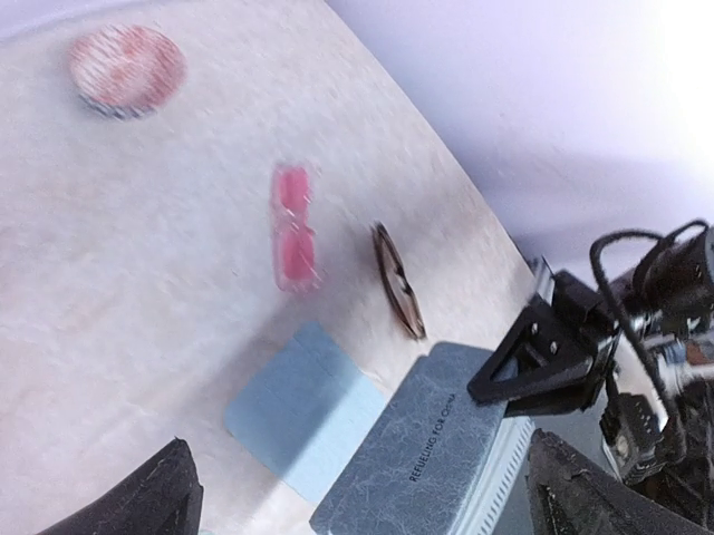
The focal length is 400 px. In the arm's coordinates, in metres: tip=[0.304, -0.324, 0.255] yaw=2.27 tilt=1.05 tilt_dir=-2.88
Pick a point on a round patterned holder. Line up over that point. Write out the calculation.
Round patterned holder: pixel (127, 69)
Where the gripper would land: (181, 442)
Gap right in the image: about -0.135 m
Gap up in the image: about 0.341 m
Image right, in the arm's axes = (cos(yaw), sin(yaw)) = (cos(2.27), sin(2.27)) = (-0.644, 0.765)
Image up, in the arm's axes = (-sin(yaw), cos(yaw)) = (-0.765, -0.644)
Move = gap right * image right + gap up * image up = -0.135 * (-0.644, 0.765) + 0.341 * (-0.765, -0.644) = (-0.174, -0.323) m
Goal = tip + move = (0.304, -0.324) + (-0.174, -0.323) = (0.130, -0.647) m
Length of the move = sqrt((-0.174)^2 + (-0.323)^2) = 0.367 m
Already lined up (within 0.02 m)? 0.367 >= 0.02, so no
